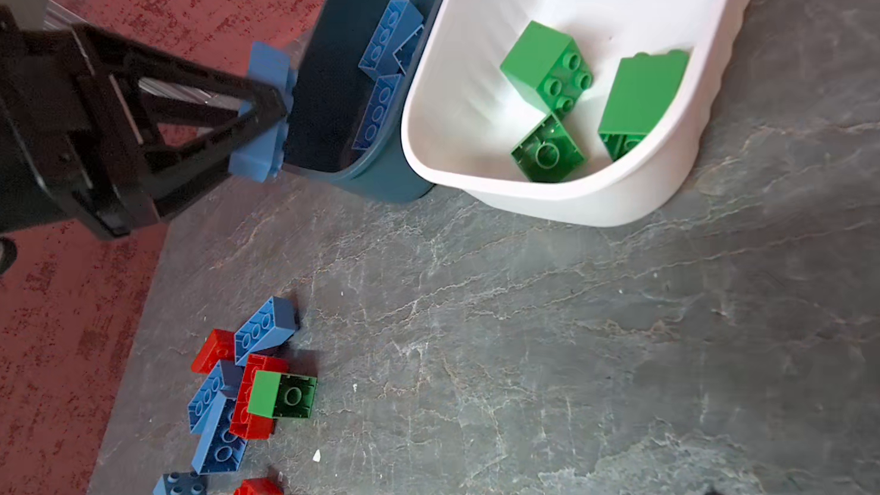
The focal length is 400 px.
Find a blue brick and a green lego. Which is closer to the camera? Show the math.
Blue brick: at (180, 489), depth ≈ 37.1 cm
Green lego: at (545, 68), depth ≈ 22.6 cm
Compare the depths: 22.6 < 37.1
Answer: green lego
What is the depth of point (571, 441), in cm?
20.2
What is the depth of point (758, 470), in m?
0.158
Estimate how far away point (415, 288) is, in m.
0.293
